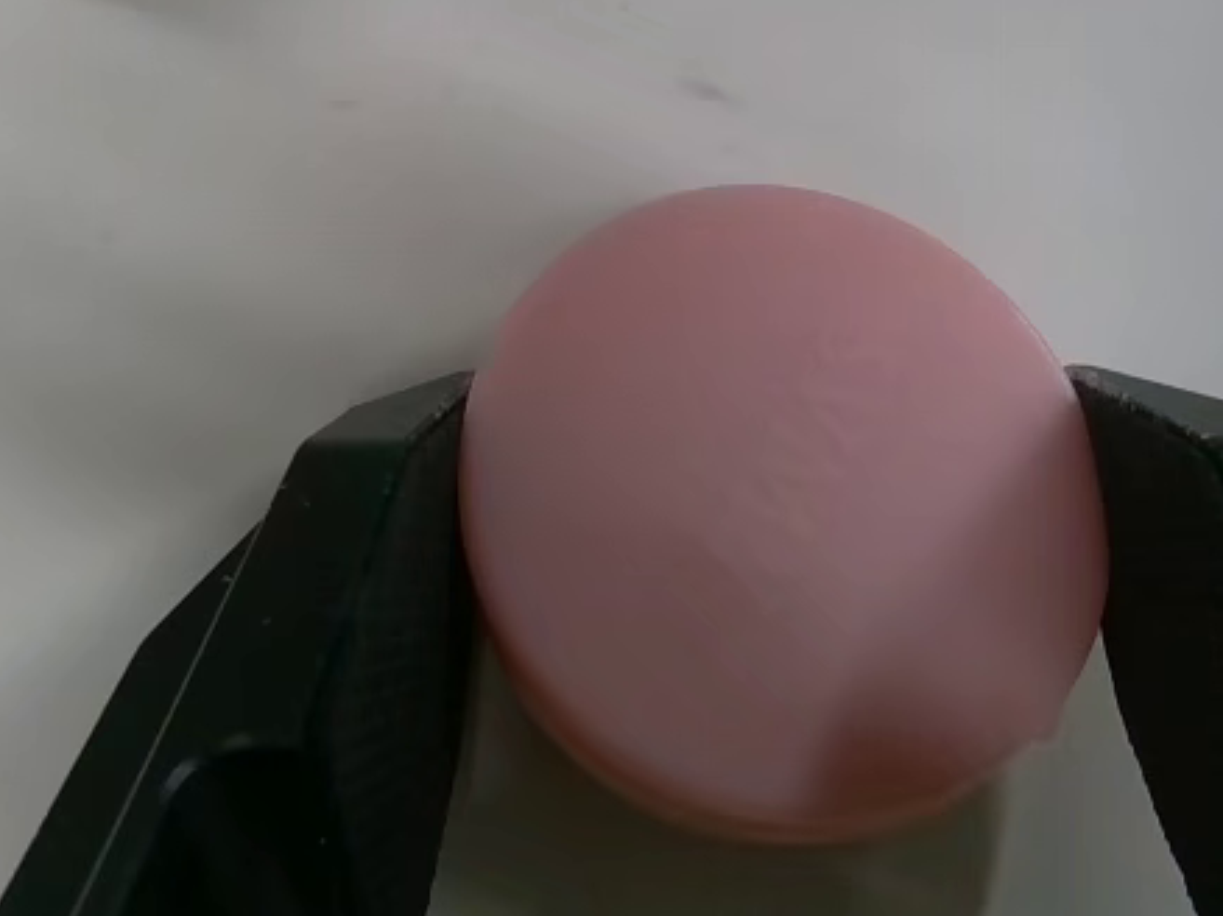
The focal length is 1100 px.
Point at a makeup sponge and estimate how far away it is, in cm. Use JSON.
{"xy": [780, 498], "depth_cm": 8.3}
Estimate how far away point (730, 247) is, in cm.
9.4
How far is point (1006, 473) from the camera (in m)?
0.087
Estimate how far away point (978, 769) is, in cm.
7.7
